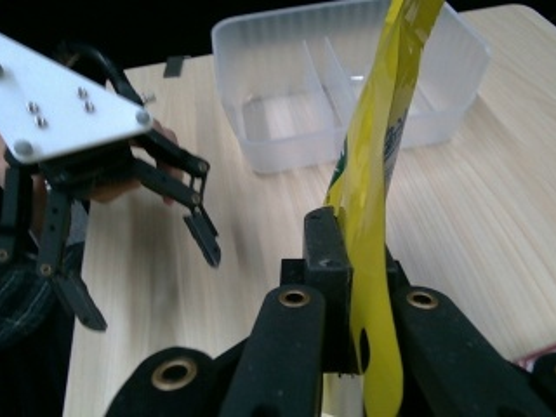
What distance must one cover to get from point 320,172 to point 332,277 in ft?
0.98

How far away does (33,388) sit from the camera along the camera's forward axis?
348 mm

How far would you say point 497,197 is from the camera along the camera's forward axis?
0.33 metres

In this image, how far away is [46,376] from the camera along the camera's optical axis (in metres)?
0.36

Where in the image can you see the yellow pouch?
(374, 174)

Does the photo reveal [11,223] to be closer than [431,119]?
Yes

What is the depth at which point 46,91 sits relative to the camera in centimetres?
17.7

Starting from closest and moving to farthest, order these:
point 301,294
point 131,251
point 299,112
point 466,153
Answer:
point 301,294
point 131,251
point 466,153
point 299,112

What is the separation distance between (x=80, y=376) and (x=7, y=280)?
19.2cm

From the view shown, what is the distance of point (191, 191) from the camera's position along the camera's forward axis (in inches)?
9.90

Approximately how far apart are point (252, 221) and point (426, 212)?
155mm

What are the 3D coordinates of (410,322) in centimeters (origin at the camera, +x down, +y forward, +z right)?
(1.9, 6.3, 2.3)

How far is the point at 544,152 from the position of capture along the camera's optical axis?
1.180 feet

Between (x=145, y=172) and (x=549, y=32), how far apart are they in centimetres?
55.8

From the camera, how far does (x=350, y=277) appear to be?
2.96 inches

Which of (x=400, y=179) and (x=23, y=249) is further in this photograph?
(x=400, y=179)

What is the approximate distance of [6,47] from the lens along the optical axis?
17.3 centimetres

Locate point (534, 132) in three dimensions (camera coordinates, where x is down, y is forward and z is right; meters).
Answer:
(-0.079, 0.377, 0.268)
